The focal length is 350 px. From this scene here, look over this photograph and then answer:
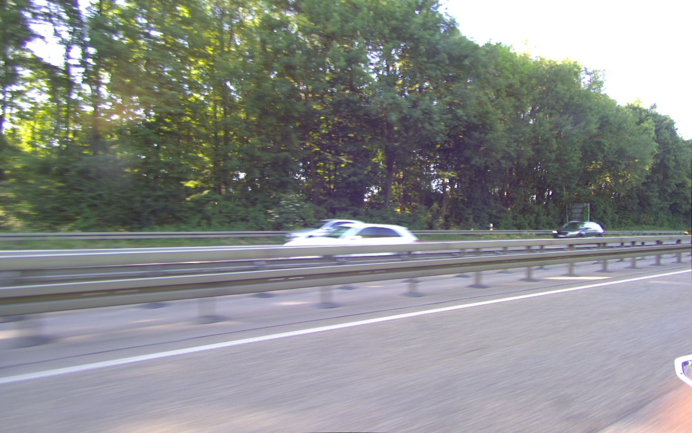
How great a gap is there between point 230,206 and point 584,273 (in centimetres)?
1932

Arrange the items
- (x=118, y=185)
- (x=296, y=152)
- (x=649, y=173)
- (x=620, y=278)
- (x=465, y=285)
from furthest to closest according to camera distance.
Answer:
1. (x=649, y=173)
2. (x=296, y=152)
3. (x=118, y=185)
4. (x=620, y=278)
5. (x=465, y=285)

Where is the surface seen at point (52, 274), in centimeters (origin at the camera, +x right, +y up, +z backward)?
(-494, -89, -592)

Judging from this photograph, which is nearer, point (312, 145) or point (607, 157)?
point (312, 145)

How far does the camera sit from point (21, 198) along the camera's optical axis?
1894 centimetres

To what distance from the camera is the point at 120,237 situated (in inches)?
700

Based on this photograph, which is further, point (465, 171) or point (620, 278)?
point (465, 171)

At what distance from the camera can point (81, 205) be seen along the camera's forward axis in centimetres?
1870

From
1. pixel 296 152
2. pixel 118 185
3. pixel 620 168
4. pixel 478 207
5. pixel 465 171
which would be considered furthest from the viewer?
pixel 620 168

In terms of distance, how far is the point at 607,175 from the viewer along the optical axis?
4758 cm

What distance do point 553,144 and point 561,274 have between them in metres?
28.1

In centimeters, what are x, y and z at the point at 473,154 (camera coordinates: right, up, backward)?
(973, 488, -2776)

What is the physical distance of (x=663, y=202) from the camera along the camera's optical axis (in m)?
53.0

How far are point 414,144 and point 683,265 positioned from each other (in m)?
17.8

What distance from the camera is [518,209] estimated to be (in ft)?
140

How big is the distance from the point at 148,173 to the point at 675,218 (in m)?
73.4

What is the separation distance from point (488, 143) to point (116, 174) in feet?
80.7

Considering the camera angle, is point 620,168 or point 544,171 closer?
point 544,171

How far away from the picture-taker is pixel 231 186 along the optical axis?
24.3 m

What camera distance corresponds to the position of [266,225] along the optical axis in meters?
23.6

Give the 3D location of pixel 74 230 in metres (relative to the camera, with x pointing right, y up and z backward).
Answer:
(-14.50, -0.60, -18.75)

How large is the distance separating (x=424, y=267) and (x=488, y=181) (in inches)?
1112

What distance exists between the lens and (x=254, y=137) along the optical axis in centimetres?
2095
